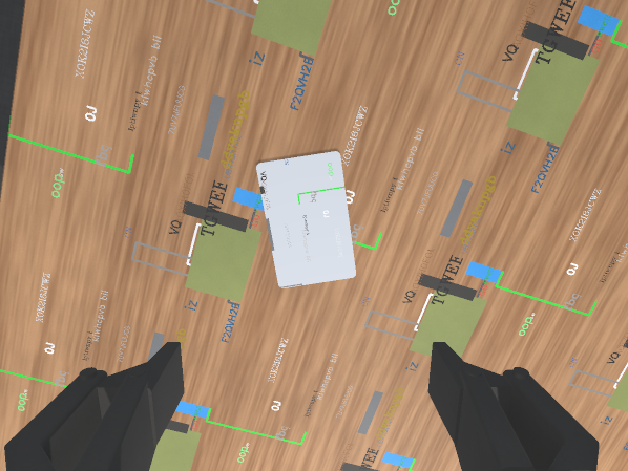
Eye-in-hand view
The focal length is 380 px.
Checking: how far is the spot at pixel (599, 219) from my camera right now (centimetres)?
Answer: Around 26 centimeters.
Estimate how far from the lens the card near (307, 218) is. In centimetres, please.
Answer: 25 centimeters or so.
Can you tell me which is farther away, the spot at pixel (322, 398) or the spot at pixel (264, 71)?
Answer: The more distant is the spot at pixel (322, 398).
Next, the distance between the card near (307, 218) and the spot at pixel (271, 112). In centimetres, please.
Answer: 7 centimeters
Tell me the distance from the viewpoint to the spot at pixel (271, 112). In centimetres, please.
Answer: It's about 24 centimeters away.
